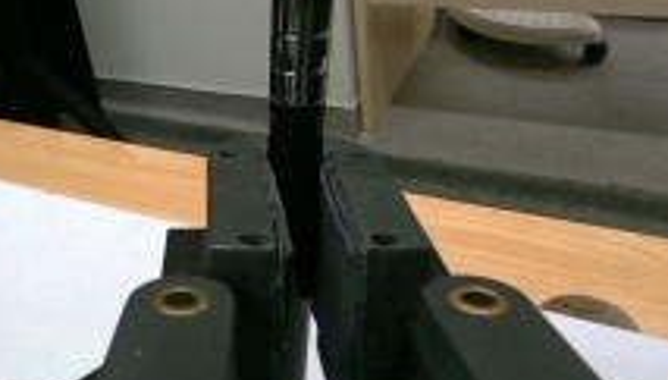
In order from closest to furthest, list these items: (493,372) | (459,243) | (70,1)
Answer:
1. (493,372)
2. (459,243)
3. (70,1)

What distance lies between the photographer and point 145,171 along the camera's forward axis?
1.676 feet

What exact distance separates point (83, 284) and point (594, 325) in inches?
10.67

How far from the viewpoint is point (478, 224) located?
436 millimetres

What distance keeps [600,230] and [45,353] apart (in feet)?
1.055

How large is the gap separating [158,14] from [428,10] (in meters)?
0.763

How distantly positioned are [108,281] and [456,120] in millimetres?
1313

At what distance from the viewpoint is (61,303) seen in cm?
37.5

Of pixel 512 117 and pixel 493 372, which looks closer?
pixel 493 372

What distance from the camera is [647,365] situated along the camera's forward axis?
32.8 centimetres

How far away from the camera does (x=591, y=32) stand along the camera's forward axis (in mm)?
1744

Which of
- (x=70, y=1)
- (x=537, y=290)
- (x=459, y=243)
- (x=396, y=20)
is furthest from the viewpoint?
(x=396, y=20)

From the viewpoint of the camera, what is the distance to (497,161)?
1.485 meters

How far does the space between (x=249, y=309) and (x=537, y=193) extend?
137.7cm

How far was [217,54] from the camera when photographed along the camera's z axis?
1.596 metres

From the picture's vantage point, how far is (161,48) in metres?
1.627

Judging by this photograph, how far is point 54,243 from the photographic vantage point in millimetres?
418

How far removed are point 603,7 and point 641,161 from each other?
1.099 ft

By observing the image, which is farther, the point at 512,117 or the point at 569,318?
the point at 512,117

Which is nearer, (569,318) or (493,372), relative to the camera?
(493,372)

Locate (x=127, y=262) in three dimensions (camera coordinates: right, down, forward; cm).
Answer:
(-12.5, 4.4, 40.2)

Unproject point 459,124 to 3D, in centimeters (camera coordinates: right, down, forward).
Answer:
(27.9, -15.2, 161.1)

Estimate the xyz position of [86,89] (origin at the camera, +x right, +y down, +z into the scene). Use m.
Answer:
(-0.596, -0.241, 1.562)
